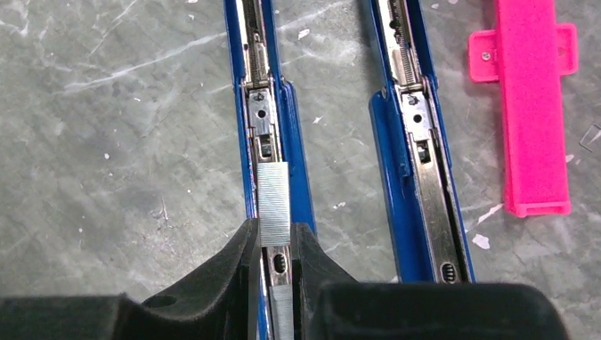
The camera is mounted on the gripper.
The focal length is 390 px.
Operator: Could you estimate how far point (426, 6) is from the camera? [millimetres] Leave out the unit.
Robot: 210
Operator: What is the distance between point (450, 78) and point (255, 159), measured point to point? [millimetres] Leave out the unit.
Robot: 112
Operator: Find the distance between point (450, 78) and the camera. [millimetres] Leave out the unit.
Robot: 206
